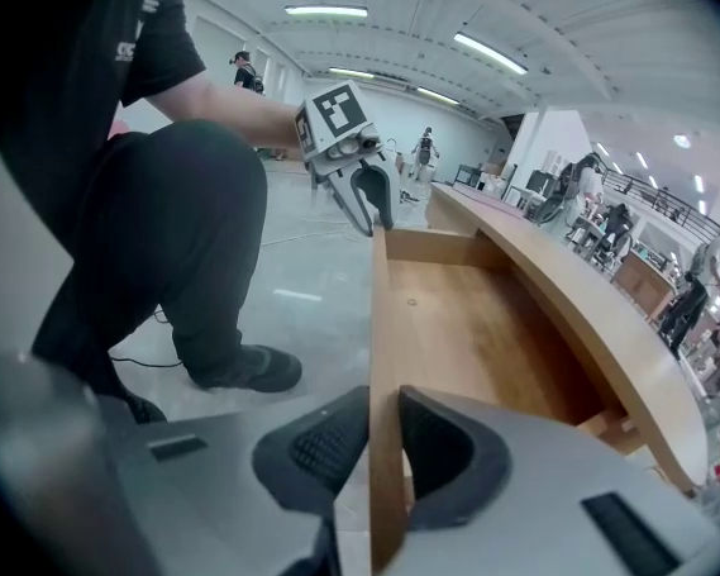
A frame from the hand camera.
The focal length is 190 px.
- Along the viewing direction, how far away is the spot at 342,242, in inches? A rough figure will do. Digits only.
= 44
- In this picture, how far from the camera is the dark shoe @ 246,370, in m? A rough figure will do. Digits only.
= 0.40
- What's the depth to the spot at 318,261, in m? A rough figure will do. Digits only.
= 0.92
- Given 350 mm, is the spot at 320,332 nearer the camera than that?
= no
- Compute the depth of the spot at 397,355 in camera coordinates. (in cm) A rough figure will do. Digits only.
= 19
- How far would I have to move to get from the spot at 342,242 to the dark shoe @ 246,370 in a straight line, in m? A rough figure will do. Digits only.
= 0.86
